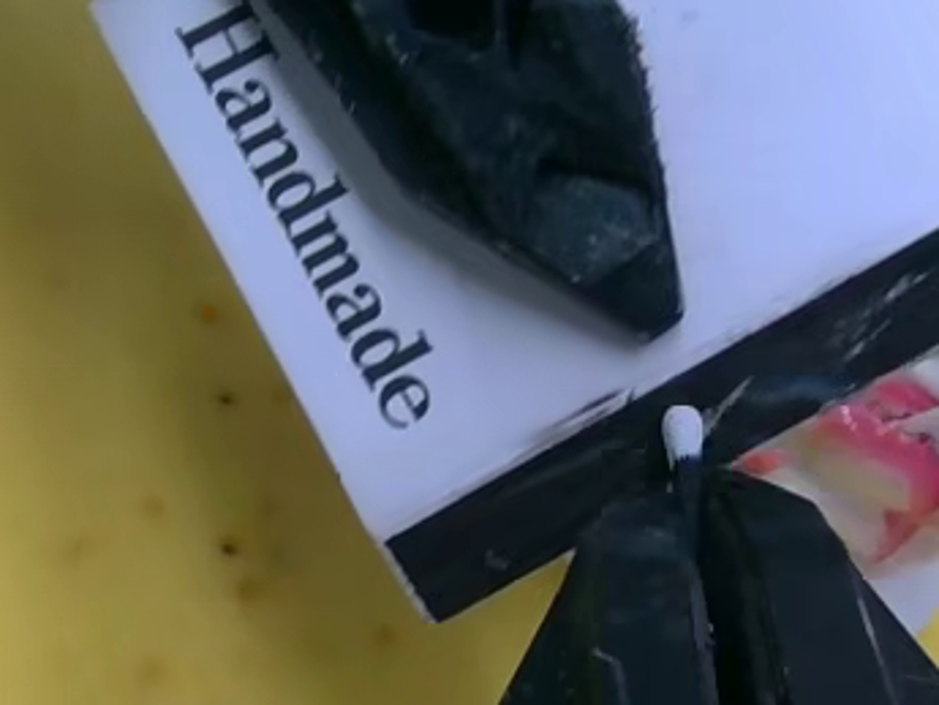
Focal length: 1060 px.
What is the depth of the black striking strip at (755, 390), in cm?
11.2
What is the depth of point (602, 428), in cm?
10.8
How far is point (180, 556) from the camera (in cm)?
17.1
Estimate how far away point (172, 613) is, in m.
0.167
